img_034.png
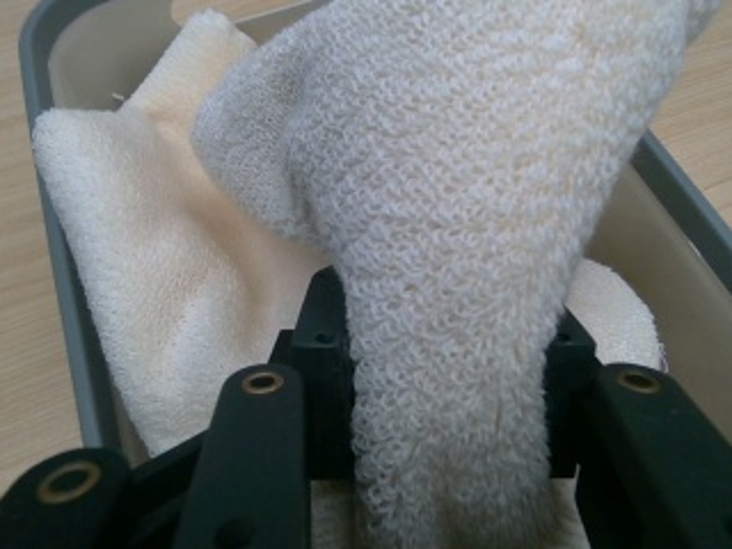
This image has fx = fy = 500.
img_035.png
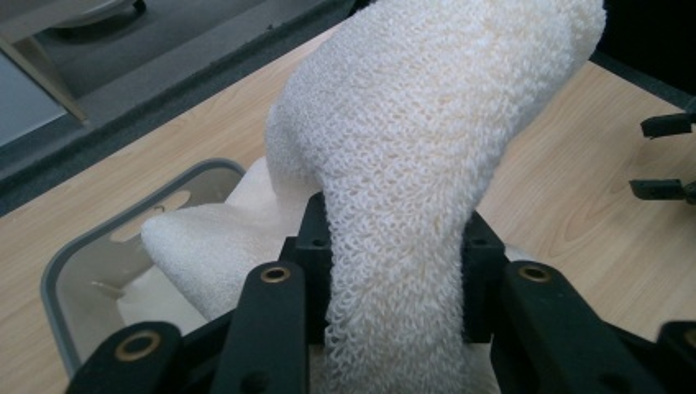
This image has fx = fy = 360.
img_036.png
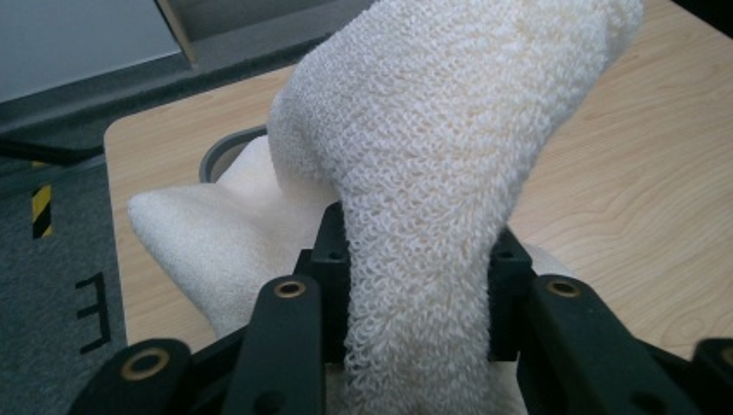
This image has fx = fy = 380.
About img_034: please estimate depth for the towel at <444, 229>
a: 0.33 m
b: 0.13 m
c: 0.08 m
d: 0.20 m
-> c: 0.08 m
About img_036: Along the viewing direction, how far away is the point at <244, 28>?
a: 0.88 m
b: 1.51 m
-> b: 1.51 m
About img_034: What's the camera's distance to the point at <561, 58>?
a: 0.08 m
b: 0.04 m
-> a: 0.08 m
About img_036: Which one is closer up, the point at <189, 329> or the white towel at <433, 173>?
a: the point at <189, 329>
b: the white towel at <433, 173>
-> b: the white towel at <433, 173>
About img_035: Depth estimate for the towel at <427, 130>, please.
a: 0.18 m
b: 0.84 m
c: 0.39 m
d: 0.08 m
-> d: 0.08 m
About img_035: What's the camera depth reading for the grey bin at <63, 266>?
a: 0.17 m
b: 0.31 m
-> b: 0.31 m
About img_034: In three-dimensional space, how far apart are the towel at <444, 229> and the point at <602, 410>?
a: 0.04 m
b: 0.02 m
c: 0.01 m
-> a: 0.04 m
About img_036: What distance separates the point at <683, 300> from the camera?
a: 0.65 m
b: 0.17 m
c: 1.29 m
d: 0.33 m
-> d: 0.33 m
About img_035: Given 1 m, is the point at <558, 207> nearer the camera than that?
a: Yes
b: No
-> a: Yes
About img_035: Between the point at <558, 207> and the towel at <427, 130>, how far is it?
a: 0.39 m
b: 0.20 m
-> a: 0.39 m
